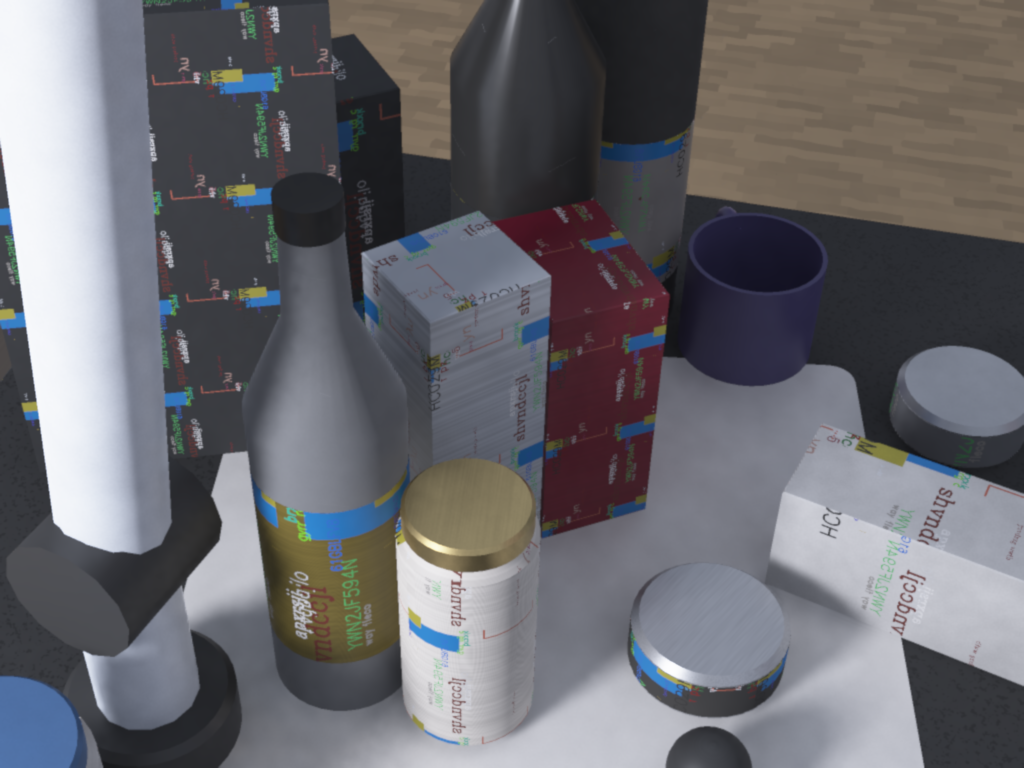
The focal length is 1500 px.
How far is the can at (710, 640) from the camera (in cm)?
77.4
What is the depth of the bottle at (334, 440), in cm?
68.4
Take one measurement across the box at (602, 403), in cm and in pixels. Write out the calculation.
Actual size ≈ 18.7 cm
Edge pixels: (572, 204), (620, 515)
Apparent size = √((620 − 572)² + (515 − 204)²) = 315 px
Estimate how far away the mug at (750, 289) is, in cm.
102.9
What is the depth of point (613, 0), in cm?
86.9
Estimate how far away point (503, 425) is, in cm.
77.5
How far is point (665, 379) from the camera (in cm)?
99.3
